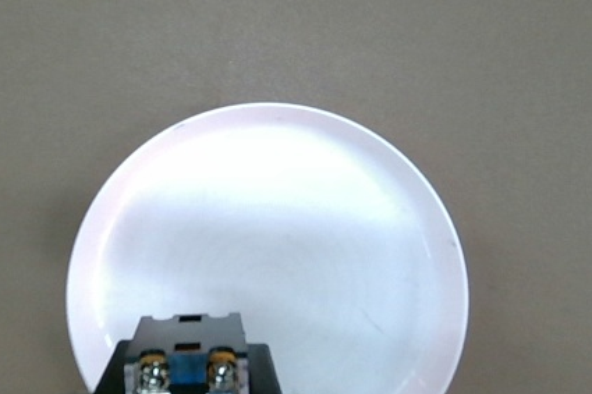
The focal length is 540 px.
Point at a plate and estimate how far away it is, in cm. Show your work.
Pixel: (277, 213)
Edges: (81, 227), (467, 292)
Size in the image = sqrt((467 - 81)^2 + (292 - 227)^2) = 391 px
Physical size: about 18.3 cm
Distance from the camera = focal length * physical size / size in the image = 540 * 18.3 / 391 = 25.3 cm
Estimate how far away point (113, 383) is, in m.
0.133
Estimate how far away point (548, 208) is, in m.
0.262
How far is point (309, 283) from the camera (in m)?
0.259
